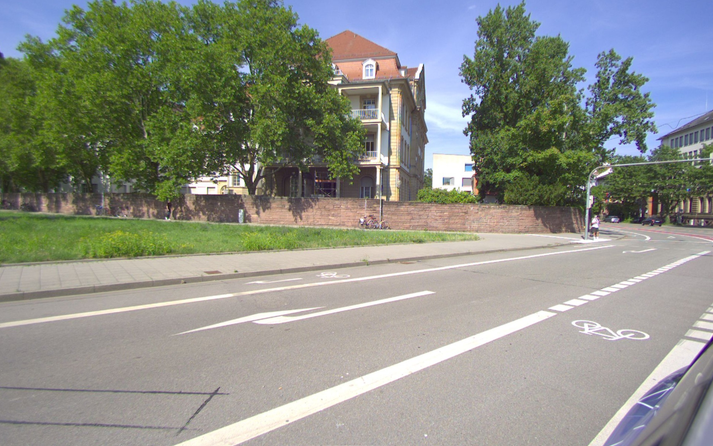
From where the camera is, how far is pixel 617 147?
30889 mm

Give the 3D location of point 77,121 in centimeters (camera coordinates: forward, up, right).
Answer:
(3380, 906, -2586)

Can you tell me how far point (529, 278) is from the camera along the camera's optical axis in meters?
9.25

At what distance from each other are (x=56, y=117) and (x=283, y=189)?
22119 mm

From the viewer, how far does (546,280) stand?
29.9ft

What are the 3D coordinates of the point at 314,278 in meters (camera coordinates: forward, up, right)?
(8.81, -1.28, -1.01)

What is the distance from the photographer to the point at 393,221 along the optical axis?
95.5 ft

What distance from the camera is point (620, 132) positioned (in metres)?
31.0

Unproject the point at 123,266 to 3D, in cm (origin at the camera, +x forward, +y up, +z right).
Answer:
(884, -101, -561)

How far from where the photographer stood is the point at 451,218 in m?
29.3

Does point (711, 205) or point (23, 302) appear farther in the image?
point (711, 205)

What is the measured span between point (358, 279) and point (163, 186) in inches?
1149

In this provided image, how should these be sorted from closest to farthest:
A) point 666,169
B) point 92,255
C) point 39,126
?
point 92,255
point 39,126
point 666,169

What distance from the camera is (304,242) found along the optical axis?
15191 mm

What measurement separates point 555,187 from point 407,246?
20.8 m

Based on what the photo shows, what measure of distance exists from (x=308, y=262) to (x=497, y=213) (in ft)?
77.1

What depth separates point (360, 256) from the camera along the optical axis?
12.3 meters

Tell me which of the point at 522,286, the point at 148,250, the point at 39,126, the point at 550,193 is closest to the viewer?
the point at 522,286

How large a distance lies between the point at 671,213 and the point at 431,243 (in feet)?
265

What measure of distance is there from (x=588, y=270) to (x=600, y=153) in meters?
26.0

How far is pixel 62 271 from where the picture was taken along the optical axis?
26.2 feet

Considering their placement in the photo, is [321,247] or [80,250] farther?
[321,247]

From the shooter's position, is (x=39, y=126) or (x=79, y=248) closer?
(x=79, y=248)
